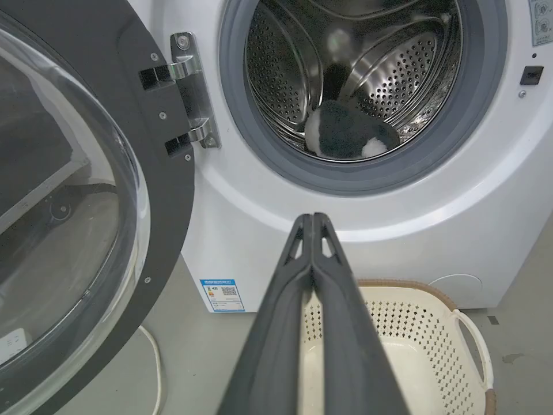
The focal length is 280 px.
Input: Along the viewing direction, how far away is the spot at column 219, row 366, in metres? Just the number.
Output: 0.57
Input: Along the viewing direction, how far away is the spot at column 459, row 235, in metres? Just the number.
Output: 0.45
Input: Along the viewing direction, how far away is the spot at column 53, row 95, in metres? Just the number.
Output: 0.24
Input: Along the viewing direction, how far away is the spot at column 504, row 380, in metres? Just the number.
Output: 0.47
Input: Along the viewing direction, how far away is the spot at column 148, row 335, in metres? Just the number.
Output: 0.64
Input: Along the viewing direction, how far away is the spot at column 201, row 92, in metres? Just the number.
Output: 0.40
